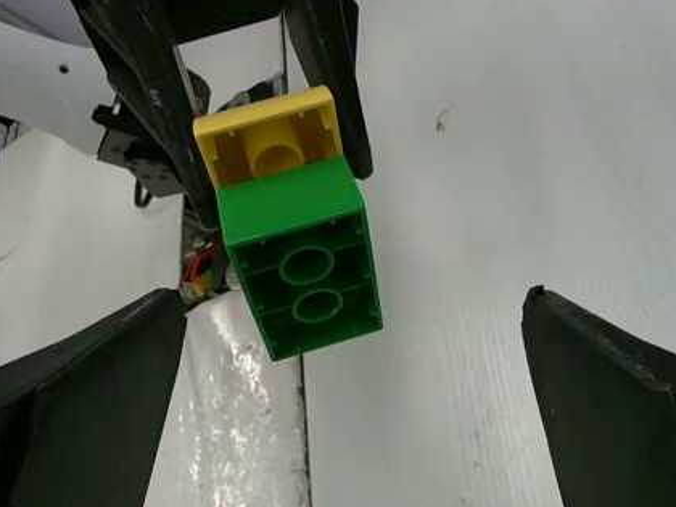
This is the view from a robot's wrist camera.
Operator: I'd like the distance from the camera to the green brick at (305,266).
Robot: About 154 mm
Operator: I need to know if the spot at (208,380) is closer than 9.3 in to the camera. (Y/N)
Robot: N
